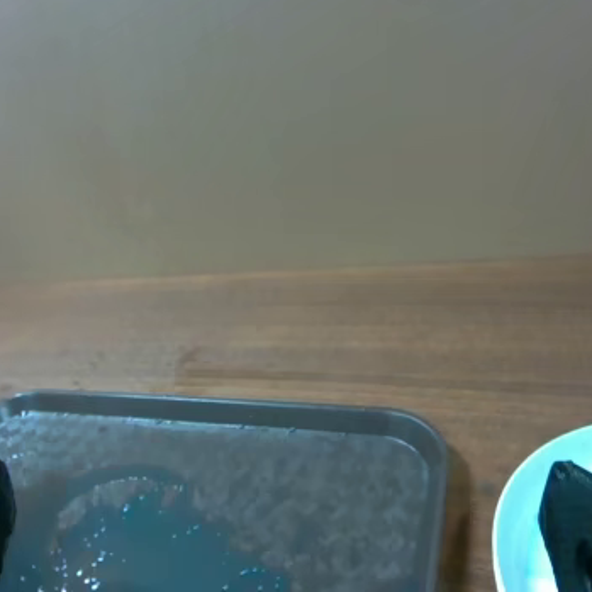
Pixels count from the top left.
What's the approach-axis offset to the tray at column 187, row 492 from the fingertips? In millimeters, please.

201 mm

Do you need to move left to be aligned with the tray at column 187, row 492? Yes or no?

yes

